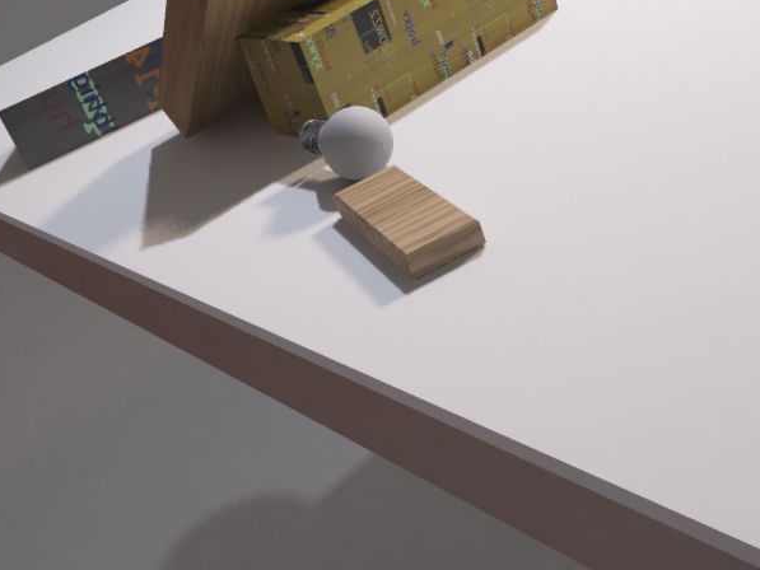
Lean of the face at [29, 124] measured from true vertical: 0°
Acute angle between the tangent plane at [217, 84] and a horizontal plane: 40°
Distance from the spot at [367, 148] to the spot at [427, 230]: 0.06 m
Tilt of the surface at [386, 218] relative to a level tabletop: 0°
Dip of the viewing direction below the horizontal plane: 28°
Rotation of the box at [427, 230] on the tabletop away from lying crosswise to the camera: 67°
